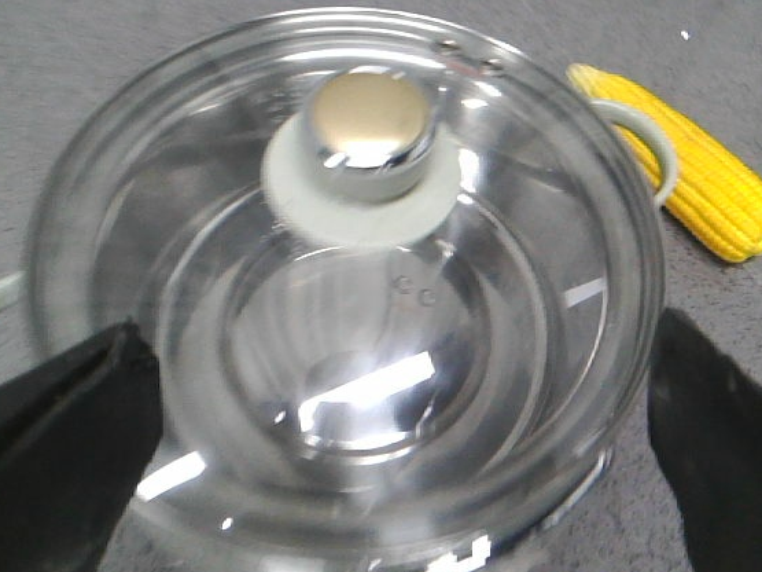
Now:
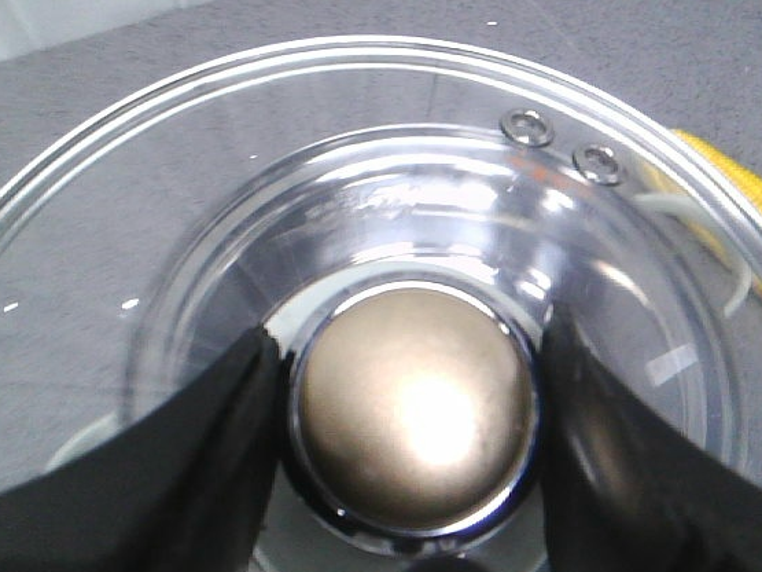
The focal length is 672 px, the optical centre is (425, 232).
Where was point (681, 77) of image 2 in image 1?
[625, 38]
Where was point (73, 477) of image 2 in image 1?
on the gripper
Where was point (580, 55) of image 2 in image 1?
[531, 12]
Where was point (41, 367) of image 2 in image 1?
out of view
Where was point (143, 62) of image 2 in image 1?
out of view
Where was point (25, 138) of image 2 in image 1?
out of view
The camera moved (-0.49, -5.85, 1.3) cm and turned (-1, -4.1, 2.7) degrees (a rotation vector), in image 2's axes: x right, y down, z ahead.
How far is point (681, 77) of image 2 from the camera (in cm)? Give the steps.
Match in image 1: (625, 38)
Lens distortion: small
Corrected for the turn = (625, 38) rotated by (1, 4.1, -2.7) degrees = (670, 10)
Disparity in y = 10 - 77 = -67 px
Pixels from centre = 10 - 232 = -222 px
Depth = (focal length × move down - pixels from centre × move ahead) / disparity = (672 × (-5.85) - (-222) × 1.3) / (-67) = (-3931.2 - (-288.6)) / (-67) = -3642.6 / (-67) = 54.4 cm
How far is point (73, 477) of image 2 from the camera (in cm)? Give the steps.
Match in image 1: it moves with the camera, so can't triangulate
Estimated depth ≈ 7.2 cm
